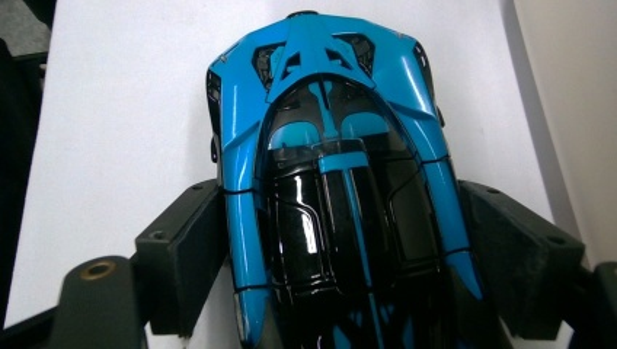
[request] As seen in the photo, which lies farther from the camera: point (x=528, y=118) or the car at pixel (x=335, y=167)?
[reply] point (x=528, y=118)
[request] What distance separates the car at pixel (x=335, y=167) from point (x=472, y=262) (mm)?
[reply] 37 mm
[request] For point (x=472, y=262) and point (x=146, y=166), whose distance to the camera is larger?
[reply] point (x=146, y=166)
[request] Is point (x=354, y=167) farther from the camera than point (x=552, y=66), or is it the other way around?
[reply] point (x=552, y=66)
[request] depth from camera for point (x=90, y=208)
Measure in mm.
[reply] 106 mm
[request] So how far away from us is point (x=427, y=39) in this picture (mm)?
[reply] 125 mm
